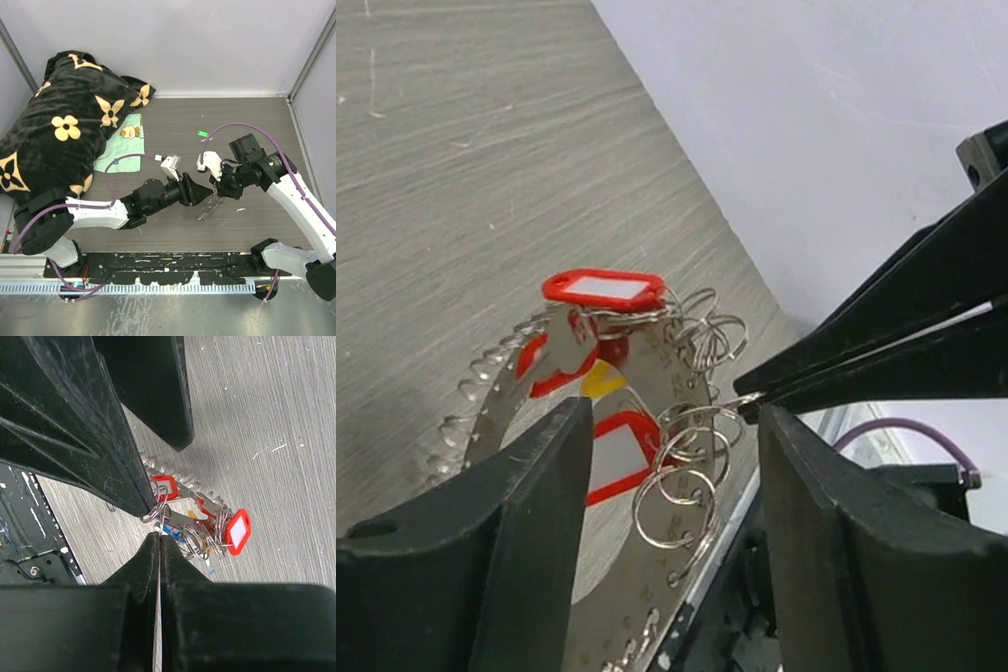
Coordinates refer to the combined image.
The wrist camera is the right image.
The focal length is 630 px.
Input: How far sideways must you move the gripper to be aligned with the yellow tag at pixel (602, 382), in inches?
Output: left 0.9 inches
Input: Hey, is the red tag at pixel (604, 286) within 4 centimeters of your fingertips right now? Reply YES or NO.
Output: NO
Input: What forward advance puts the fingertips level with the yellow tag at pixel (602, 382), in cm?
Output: about 3.3 centimeters
